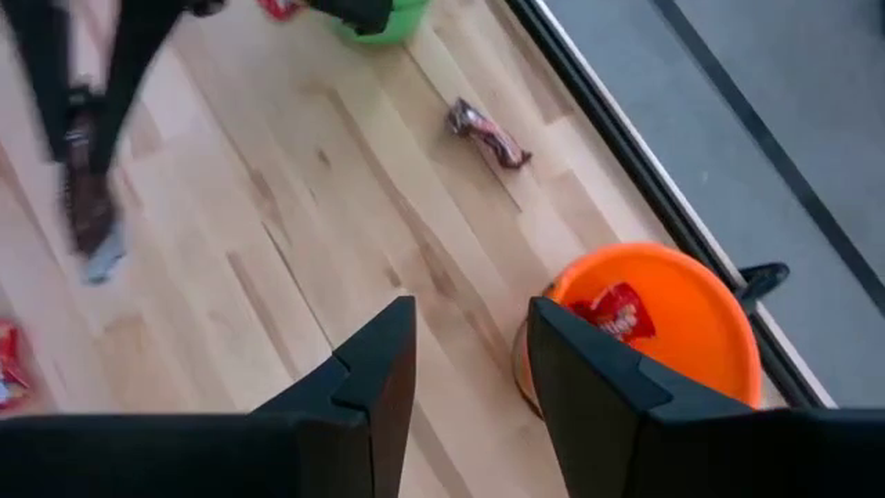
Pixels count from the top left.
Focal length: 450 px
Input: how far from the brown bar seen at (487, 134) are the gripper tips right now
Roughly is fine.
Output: approx. 37 cm
